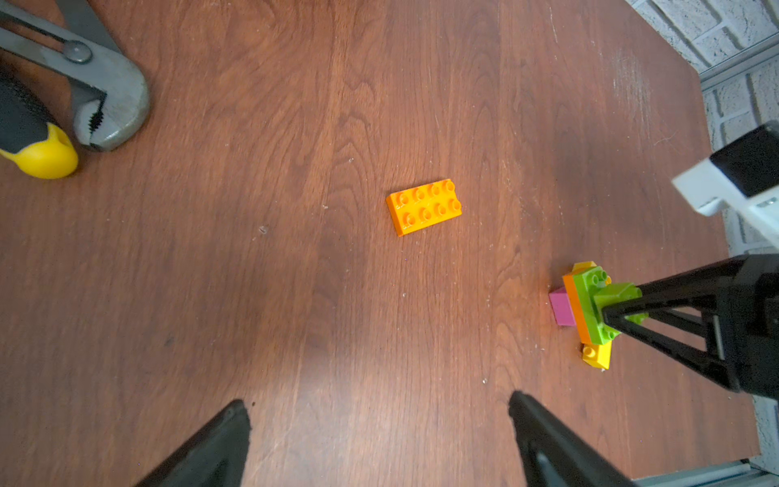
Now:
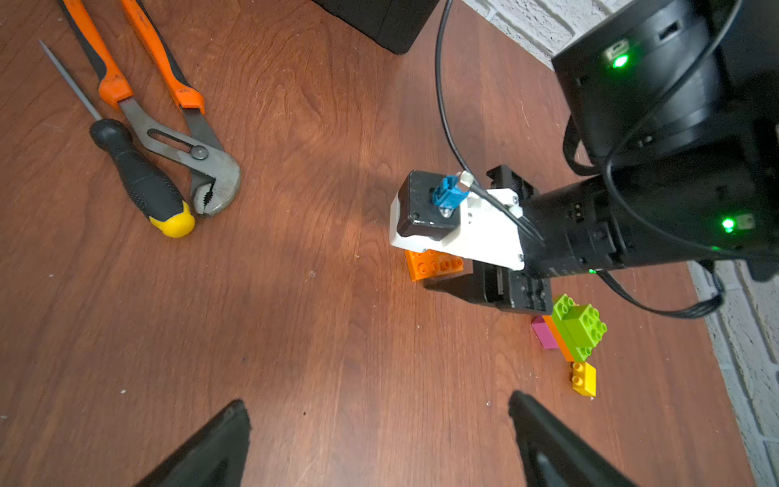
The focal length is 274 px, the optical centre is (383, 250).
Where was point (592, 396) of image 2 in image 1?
[603, 368]
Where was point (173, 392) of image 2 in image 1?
[68, 386]
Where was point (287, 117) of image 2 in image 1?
[222, 9]
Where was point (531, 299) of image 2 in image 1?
moved
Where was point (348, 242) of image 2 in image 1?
[313, 188]
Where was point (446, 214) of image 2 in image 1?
moved
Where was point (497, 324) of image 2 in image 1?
[501, 289]
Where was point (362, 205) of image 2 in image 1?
[332, 139]
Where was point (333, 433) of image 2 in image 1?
[292, 424]
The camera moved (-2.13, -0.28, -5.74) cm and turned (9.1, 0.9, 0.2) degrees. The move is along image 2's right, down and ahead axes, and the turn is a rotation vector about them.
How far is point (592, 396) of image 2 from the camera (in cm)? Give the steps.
In image 1: (603, 368)
Lens distortion: small, but non-square pixels can throw off triangulation
Depth by eye ≈ 33.4 cm
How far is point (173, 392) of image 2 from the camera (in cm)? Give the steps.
In image 1: (68, 386)
Lens distortion: small, but non-square pixels can throw off triangulation
Depth by eye ≈ 17.8 cm
